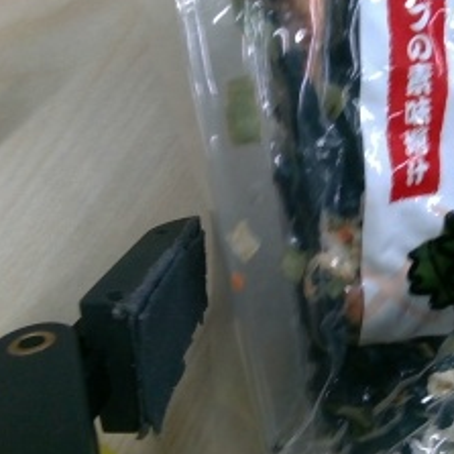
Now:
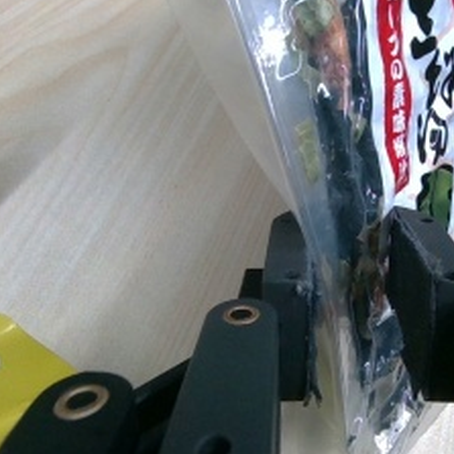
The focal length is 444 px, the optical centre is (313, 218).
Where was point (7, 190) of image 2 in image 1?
out of view
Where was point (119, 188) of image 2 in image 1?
[125, 150]
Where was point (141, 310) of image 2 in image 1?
hidden
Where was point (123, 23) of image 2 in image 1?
out of view
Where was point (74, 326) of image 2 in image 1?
[58, 317]
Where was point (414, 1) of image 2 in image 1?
out of view
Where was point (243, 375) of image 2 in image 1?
on the gripper
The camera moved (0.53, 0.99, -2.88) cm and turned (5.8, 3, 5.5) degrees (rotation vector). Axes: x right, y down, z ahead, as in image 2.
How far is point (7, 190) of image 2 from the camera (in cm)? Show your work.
Match in image 1: out of view, so can't triangulate
Depth ≈ 15.0 cm
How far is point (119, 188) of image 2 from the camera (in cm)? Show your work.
Match in image 1: (125, 150)
Lens distortion: small
Corrected for the turn = (125, 150) rotated by (-5.8, -3, -5.5) degrees = (95, 214)
Disparity in y = 214 - 188 = 26 px
Pixels from centre = 214 - 218 = -4 px
Depth = (focal length · move down - pixels from centre · move ahead) / disparity = (444 · 0.99 - (-4) · (-2.88)) / 26 = (439.56 - 11.52) / 26 = 428.04 / 26 = 16.5 cm
